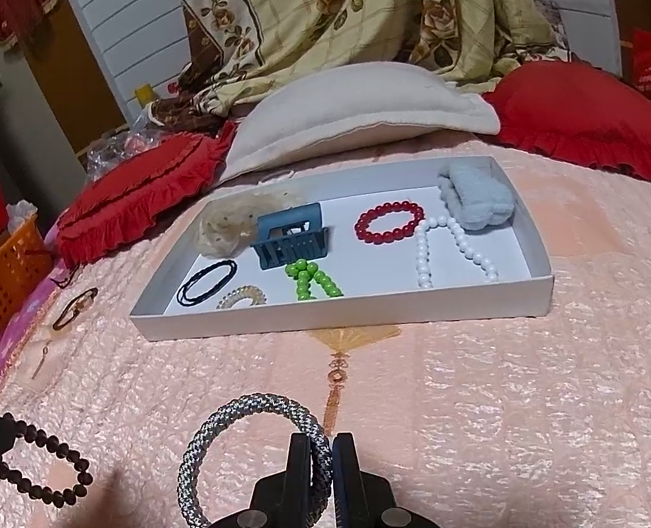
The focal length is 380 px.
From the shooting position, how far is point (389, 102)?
0.468 metres

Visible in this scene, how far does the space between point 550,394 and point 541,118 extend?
1.349ft

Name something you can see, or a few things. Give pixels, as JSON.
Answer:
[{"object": "silver woven bangle", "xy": [242, 414]}]

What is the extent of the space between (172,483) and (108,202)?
0.461m

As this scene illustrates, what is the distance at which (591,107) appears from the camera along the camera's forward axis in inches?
15.12

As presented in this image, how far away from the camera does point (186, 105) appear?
1010 millimetres

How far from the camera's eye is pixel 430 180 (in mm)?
395

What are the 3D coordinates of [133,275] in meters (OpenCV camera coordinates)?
(-0.246, 0.005, 0.440)

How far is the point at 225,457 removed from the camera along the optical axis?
200 millimetres

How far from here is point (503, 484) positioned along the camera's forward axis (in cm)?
14.6

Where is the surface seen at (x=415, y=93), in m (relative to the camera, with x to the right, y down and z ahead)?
(0.119, -0.236, 0.463)

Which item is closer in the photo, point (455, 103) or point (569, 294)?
point (569, 294)

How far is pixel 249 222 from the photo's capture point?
36.8 centimetres

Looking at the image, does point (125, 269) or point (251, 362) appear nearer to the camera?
point (251, 362)

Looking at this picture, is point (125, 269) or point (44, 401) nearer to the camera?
point (44, 401)

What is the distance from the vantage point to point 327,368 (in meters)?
0.238

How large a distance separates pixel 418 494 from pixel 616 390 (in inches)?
5.34

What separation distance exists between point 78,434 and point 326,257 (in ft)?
0.890
